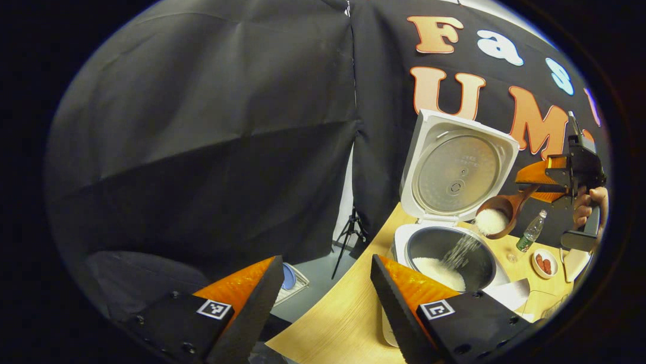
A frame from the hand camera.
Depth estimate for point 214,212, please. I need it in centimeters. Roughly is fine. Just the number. 46
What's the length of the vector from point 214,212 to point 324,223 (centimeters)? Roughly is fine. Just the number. 89
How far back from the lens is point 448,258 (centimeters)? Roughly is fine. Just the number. 36
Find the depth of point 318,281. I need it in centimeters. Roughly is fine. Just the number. 134
